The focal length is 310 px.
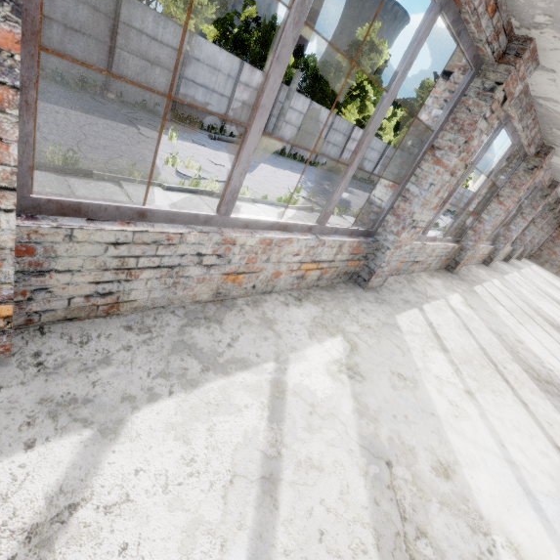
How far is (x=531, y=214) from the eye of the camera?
10150 millimetres

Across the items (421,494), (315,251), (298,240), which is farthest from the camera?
(315,251)

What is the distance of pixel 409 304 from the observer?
4.82 metres

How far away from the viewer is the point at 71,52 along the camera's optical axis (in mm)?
12074

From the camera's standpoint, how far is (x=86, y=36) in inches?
475

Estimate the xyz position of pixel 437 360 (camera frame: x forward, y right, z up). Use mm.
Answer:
(3716, 1872, -950)

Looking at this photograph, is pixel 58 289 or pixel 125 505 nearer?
pixel 125 505

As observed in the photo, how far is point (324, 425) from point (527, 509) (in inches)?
67.2

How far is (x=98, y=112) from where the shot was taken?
1075cm

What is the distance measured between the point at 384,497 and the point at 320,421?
573 millimetres

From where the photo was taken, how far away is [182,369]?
6.85 feet

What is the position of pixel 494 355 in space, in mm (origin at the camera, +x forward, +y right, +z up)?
(4581, 3139, -1100)

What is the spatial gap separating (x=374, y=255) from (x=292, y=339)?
2.14 metres

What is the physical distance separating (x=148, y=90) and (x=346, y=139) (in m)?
15.9

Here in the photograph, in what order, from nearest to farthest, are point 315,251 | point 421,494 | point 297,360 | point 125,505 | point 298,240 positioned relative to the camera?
1. point 125,505
2. point 421,494
3. point 297,360
4. point 298,240
5. point 315,251

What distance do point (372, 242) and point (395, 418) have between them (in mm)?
2323

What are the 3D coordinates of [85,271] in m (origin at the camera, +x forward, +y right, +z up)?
(1.87, -1.16, 0.05)

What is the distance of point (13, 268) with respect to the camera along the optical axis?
55.9 inches

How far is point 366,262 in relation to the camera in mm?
4461

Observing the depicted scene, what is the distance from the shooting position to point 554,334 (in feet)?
23.3

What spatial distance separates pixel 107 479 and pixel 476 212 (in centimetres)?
840

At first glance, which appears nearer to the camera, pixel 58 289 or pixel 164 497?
pixel 164 497
